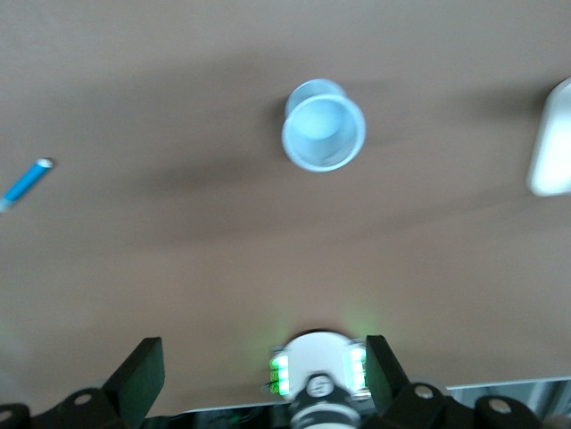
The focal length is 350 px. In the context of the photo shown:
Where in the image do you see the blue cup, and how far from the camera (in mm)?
(323,126), 475 mm

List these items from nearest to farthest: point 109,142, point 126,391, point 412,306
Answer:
point 126,391 < point 109,142 < point 412,306

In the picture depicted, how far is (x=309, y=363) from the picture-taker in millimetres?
647

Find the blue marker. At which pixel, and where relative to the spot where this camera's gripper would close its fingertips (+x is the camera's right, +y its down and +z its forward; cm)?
[25, 182], offset (-38.6, -11.0, 35.3)

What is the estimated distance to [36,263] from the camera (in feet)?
1.997

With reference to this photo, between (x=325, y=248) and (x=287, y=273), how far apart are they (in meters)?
0.083

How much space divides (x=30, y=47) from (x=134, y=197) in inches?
9.02

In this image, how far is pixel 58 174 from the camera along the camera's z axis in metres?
0.520

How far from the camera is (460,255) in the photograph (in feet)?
1.968

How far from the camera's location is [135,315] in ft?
2.214

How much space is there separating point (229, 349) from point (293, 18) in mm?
619

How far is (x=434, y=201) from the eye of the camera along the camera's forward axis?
54.5 cm

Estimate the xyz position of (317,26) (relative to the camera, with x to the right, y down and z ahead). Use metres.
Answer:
(0.036, -0.232, 0.420)

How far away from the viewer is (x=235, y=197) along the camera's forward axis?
0.541m

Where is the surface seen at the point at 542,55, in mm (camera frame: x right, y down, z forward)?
(324, -204, 436)

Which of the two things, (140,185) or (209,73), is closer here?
(209,73)

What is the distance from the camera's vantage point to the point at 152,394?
5.43 inches

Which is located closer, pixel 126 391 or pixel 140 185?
pixel 126 391

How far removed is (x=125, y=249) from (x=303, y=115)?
380 millimetres
